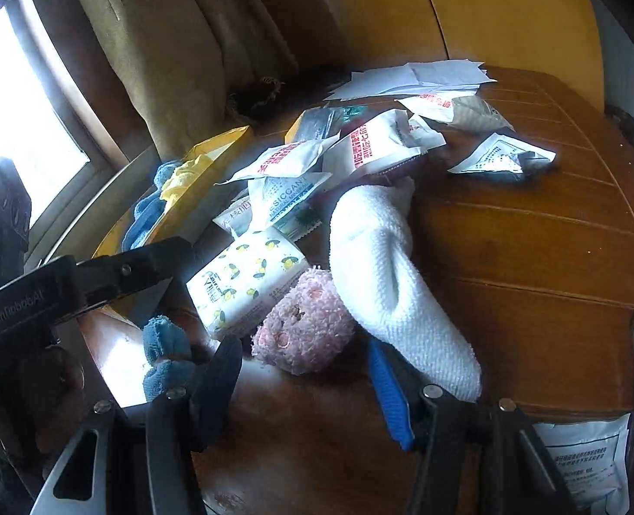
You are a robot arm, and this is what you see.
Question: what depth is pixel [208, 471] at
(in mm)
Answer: 102 mm

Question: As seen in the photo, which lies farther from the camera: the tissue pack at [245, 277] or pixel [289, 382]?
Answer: The tissue pack at [245, 277]

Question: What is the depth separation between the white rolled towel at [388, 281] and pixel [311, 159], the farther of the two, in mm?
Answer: 69 mm

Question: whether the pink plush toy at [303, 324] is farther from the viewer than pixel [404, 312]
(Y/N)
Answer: Y

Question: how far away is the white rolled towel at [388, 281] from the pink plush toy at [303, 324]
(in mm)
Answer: 43 mm

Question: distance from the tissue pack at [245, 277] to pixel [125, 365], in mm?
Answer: 153 mm

